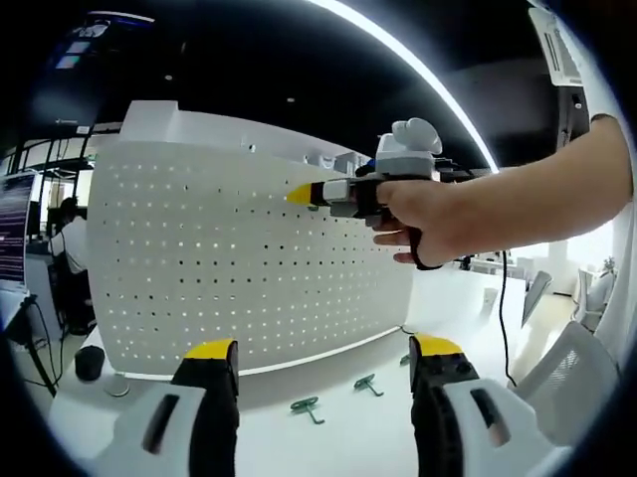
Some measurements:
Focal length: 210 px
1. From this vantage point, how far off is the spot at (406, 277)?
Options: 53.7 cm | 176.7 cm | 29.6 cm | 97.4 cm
53.7 cm
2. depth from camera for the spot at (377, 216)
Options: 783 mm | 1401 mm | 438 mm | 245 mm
245 mm
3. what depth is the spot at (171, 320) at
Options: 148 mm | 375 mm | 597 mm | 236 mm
236 mm
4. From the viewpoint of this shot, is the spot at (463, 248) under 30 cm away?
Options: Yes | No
Yes
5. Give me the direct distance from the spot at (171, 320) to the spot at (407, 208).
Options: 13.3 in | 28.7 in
13.3 in
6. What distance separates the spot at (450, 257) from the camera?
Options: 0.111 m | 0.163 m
0.163 m
